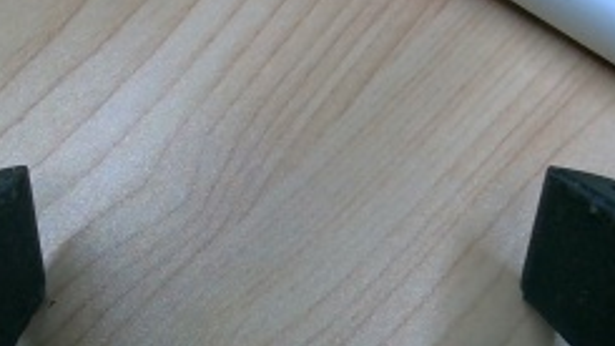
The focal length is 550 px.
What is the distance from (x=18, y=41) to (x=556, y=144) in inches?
4.54

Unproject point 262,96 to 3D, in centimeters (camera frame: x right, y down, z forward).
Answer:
(-1.0, -1.6, 11.4)

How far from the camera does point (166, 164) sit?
10.5cm

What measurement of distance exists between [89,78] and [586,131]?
10.3 cm

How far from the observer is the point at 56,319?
8.9 centimetres

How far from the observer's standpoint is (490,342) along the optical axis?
3.79 inches

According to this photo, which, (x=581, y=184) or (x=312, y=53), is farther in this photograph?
(x=312, y=53)

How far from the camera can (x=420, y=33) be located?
126 millimetres

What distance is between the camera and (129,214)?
0.326ft

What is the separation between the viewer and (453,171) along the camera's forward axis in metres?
0.11

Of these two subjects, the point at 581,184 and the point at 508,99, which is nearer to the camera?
the point at 581,184

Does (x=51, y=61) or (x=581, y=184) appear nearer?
(x=581, y=184)

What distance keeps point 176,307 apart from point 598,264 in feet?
0.21

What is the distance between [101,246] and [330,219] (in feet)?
0.14

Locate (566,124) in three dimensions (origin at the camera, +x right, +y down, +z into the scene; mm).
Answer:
(52, -10, 119)

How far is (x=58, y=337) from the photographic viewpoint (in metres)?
0.09

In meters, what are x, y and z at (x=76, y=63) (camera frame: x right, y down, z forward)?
(-0.050, -0.024, 0.114)

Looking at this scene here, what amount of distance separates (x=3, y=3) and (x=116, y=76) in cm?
3.4

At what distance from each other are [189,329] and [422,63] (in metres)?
0.07

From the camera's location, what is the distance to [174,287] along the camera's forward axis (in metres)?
0.09

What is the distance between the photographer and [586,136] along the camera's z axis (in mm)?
118
